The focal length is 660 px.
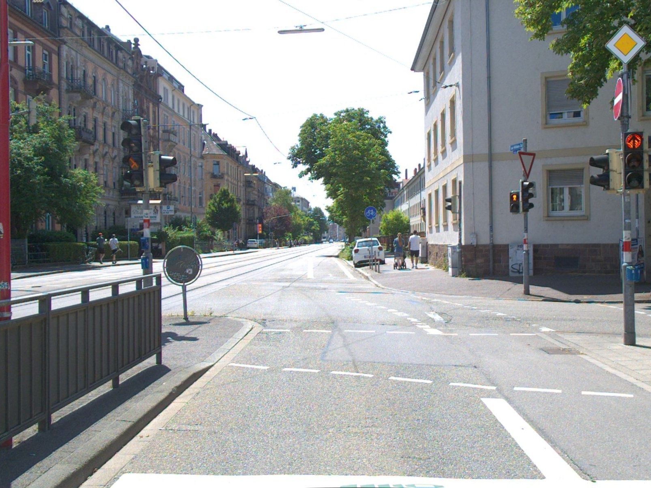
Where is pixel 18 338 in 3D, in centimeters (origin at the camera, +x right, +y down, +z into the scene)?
(-202, 59, 444)

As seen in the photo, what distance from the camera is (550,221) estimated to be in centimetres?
2200

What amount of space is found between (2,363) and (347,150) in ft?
158

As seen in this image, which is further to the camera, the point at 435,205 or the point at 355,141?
the point at 355,141

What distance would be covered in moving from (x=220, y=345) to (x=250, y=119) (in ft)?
52.3

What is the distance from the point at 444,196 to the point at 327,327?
18.0 meters

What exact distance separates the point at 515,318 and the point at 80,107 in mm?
48943

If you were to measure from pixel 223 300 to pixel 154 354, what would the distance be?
9196 mm

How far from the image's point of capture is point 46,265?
3766 centimetres

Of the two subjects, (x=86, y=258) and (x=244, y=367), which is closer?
(x=244, y=367)

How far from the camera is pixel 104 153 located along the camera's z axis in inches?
2351

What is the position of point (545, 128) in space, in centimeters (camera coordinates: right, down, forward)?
(749, -375, 2200)

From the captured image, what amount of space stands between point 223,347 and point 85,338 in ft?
12.3

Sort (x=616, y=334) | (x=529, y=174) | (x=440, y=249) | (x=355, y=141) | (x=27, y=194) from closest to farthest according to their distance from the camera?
1. (x=616, y=334)
2. (x=529, y=174)
3. (x=440, y=249)
4. (x=27, y=194)
5. (x=355, y=141)

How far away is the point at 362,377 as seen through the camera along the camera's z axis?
7.33 m

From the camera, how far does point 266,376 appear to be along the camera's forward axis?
7542mm

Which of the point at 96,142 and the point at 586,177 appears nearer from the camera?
the point at 586,177

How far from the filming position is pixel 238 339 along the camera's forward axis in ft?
33.2

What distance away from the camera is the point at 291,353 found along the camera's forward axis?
891 centimetres

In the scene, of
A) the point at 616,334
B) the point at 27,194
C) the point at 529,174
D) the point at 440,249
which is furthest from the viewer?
the point at 27,194

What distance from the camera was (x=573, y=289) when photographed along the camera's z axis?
18.3 meters

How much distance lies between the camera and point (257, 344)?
9680mm

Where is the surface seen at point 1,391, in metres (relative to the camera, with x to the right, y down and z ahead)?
(-2.04, 0.89, 4.24)
